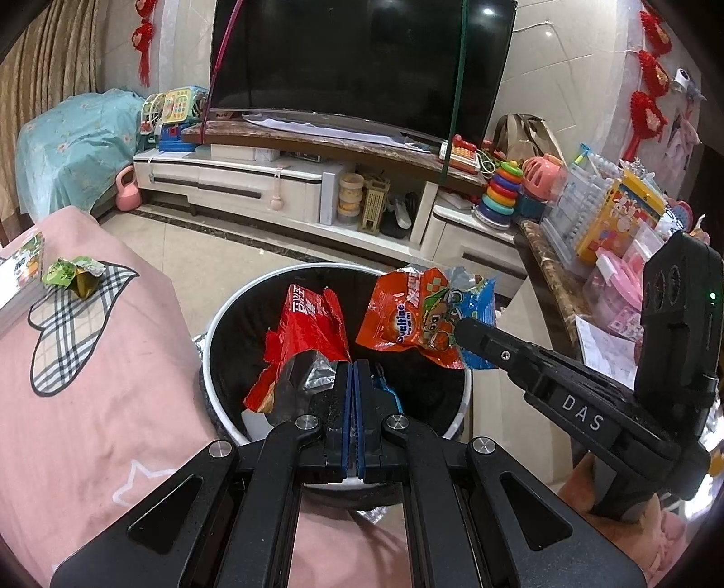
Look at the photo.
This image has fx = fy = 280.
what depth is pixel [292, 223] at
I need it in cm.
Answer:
107.7 cm
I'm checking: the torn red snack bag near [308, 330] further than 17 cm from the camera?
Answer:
no
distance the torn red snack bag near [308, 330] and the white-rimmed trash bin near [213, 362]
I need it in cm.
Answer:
9.3 cm
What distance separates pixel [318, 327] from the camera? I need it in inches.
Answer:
5.2 in
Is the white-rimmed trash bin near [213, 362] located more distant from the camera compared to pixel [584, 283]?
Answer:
no
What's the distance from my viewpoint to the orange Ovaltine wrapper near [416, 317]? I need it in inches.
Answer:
6.3 in
